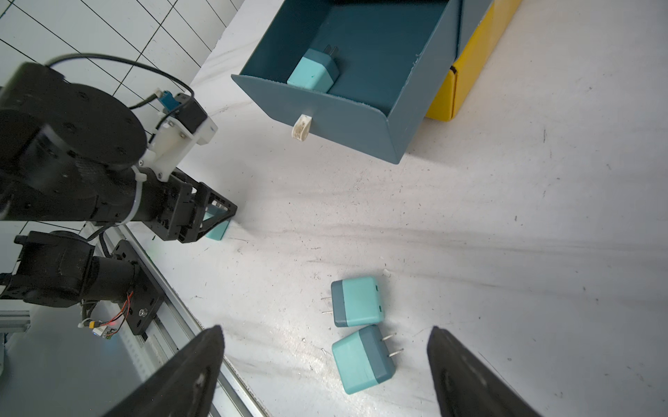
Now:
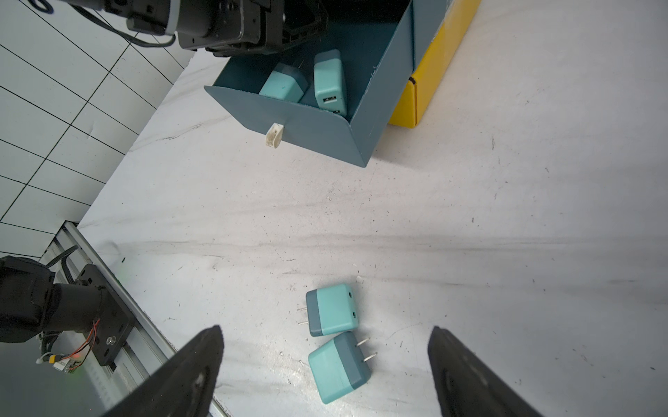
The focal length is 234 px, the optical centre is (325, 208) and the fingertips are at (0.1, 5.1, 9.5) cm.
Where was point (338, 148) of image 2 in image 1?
[371, 144]
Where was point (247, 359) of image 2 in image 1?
[270, 342]
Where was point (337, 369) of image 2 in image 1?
[361, 361]
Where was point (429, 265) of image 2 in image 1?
[463, 263]
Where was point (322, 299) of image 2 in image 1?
[348, 290]
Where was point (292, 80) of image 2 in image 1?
[322, 68]
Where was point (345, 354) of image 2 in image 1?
[370, 348]
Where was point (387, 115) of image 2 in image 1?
[423, 109]
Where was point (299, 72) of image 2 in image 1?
[330, 59]
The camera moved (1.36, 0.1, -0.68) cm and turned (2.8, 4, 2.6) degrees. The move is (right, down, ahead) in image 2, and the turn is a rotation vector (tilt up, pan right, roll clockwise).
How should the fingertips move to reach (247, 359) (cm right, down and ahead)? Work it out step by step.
Same point in image 1: (270, 342)
Lens distortion: small
Without the rotation = (270, 342) rotated by (-2.8, -4, -2.6) degrees = (257, 363)
Parallax in x = 257 - 247 = 10 px
Pixels from centre = 257 - 325 = -68 px
Depth = (focal length * move right - pixels from centre * move ahead) / parallax = (234 * 1.36 - (-68) * (-0.68)) / 10 = (318.24 - 46.24) / 10 = 272 / 10 = 27.2 cm
Right of the camera ≈ -9.1 cm
Down from the camera ≈ 16.4 cm
From the fingertips = (right, down, depth) - fingertips = (-9.1, 16.4, 27.2) - (0.1, 5.1, 9.5) = (-9.2, 11.3, 17.7) cm
Would closing now pinch that exact spot? no
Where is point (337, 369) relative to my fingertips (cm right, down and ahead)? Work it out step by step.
Same point in image 1: (361, 361)
Lens distortion: small
Without the rotation = (361, 361) rotated by (-2.8, -4, -2.6) degrees = (353, 375)
Parallax in x = 353 - 337 = 16 px
Pixels from centre = 353 - 325 = 28 px
Depth = (focal length * move right - pixels from centre * move ahead) / parallax = (234 * 1.36 - 28 * (-0.68)) / 16 = (318.24 - (-19.04)) / 16 = 337.28 / 16 = 21.1 cm
Right of the camera ≈ 1.0 cm
Down from the camera ≈ 13.6 cm
From the fingertips = (right, down, depth) - fingertips = (1.0, 13.6, 21.1) - (0.1, 5.1, 9.5) = (0.9, 8.5, 11.6) cm
Would closing now pinch that exact spot? no
